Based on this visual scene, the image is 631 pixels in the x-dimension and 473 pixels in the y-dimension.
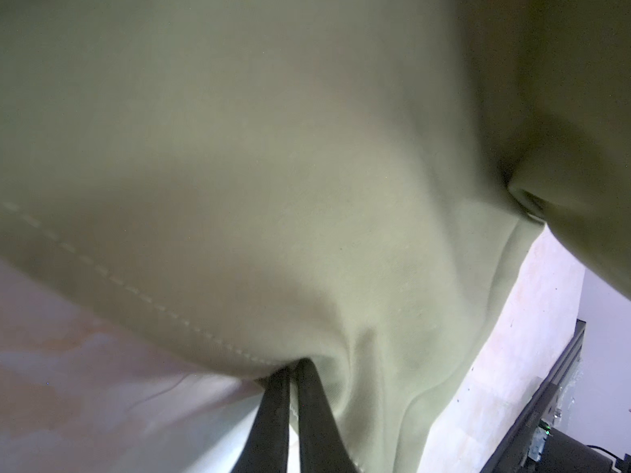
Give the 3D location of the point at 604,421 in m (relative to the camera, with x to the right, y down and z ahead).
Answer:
(0.537, 0.326, 0.575)

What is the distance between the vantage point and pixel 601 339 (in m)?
0.559

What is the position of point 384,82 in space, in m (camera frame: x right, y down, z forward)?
(0.022, -0.046, 0.088)

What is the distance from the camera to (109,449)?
0.064 meters

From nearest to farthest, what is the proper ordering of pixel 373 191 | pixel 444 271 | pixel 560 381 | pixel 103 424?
pixel 103 424 → pixel 373 191 → pixel 444 271 → pixel 560 381

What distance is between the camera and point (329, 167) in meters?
0.082

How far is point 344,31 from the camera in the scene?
76 millimetres

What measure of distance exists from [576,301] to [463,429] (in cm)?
40.7

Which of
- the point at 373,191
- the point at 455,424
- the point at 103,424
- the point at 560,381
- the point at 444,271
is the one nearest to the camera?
the point at 103,424

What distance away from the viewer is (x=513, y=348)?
0.957 feet

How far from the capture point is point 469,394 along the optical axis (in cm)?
23.0

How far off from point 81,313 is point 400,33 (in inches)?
4.54

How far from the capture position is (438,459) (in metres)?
0.207

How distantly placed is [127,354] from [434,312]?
0.422 feet

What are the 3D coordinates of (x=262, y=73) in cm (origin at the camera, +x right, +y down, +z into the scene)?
(-1.3, -3.8, 6.5)

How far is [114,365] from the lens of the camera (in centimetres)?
6.2

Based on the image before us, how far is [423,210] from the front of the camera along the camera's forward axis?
11.2 cm

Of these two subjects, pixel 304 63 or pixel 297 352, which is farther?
pixel 297 352

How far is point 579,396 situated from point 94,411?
0.820 meters

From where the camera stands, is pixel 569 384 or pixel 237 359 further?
pixel 569 384

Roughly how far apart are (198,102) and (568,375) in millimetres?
674

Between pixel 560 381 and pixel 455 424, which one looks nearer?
pixel 455 424

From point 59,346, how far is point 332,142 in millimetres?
83
